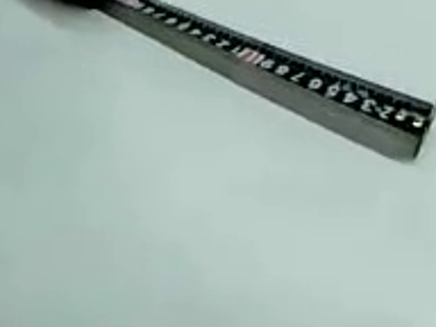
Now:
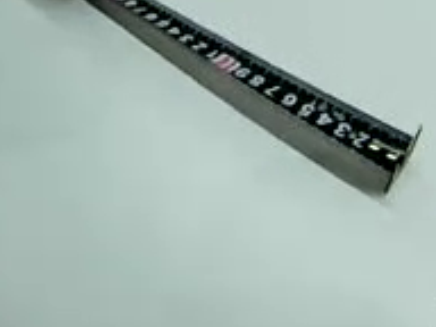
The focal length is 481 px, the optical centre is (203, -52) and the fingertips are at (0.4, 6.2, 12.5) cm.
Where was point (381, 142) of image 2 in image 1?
[406, 111]
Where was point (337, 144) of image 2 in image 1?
[365, 118]
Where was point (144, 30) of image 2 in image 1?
[165, 34]
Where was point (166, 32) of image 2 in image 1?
[188, 34]
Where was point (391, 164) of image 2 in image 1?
[418, 130]
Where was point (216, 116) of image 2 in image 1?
[243, 109]
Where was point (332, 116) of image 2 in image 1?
[357, 94]
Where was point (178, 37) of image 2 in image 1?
[200, 37]
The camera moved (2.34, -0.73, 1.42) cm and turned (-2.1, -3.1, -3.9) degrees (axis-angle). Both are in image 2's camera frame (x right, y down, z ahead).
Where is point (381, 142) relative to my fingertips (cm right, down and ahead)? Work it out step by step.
In image 1: (406, 111)
Lens distortion: too large to triangulate
Depth ≈ 18.2 cm
Right of the camera ≈ 7.5 cm
Down from the camera ≈ 8.2 cm
From the fingertips = (right, down, depth) - fingertips = (7.5, 8.2, 18.2) - (0.4, 6.2, 12.5) = (7.1, 2.0, 5.7) cm
Between the fingers? no
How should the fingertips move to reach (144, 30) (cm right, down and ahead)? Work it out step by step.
In image 1: (165, 34)
Lens distortion: small
With the camera's turn undone = (165, 34) rotated by (2.1, 3.1, 3.9) degrees = (186, 14)
Disparity in x = 186 - 144 = 42 px
Pixels from centre = 186 - 203 = -17 px
Depth = (focal length × move right - pixels from centre × move ahead) / disparity = (481 × 2.34 - (-17) × 1.42) / 42 = (1125.54 - (-24.14)) / 42 = 1149.68 / 42 = 27.4 cm
Right of the camera = (x - centre x) × depth / focal length = (144 - 203) × 27.4 / 481 = -3.4 cm
Down from the camera = (y - centre y) × depth / focal length = (30 - (-52)) × 27.4 / 481 = 4.7 cm
From the fingertips = (right, down, depth) - fingertips = (-3.4, 4.7, 27.4) - (0.4, 6.2, 12.5) = (-3.8, -1.5, 14.9) cm
Between the fingers? no
